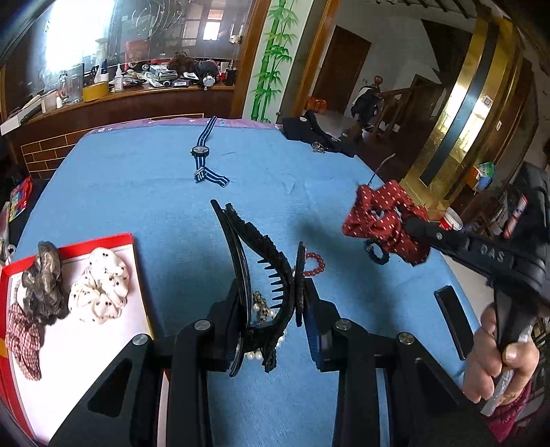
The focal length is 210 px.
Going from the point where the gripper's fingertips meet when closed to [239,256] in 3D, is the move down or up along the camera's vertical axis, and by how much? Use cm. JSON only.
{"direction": "up", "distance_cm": 2.1}

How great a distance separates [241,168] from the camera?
1.413 feet

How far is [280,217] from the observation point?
1.177 ft

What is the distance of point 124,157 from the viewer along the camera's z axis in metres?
0.367

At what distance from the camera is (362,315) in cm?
26.3

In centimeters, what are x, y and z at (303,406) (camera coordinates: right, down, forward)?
(3.2, 19.1, 16.8)

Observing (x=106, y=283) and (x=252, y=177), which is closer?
(x=106, y=283)

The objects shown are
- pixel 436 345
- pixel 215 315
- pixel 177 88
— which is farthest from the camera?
pixel 177 88

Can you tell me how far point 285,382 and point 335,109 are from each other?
508.5 centimetres

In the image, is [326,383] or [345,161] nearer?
[326,383]

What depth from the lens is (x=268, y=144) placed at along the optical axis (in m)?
0.544

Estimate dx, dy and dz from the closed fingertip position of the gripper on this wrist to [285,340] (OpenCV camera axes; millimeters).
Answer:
(14, 92, 90)

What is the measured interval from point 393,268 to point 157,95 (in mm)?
845

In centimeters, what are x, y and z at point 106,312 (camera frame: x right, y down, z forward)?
(-17.2, 8.4, 15.5)

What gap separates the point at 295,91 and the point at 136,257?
85.5cm

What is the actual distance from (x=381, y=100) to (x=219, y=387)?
3275 mm

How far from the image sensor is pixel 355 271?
1.037 feet

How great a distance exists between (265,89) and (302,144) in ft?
1.462

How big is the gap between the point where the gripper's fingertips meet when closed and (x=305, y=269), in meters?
0.176

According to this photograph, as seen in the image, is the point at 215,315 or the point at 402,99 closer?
the point at 215,315

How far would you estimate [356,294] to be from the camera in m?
0.286

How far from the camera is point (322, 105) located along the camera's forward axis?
11.960 ft

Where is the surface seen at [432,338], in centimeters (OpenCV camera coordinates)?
(27.3, 18.6, 25.0)

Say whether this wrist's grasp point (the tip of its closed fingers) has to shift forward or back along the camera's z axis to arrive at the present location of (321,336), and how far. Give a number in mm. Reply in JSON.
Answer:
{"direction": "back", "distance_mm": 56}

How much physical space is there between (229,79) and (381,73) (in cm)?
492.1

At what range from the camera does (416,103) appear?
7.533 ft

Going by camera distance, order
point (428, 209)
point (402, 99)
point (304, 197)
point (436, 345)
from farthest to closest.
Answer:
point (402, 99) → point (428, 209) → point (304, 197) → point (436, 345)
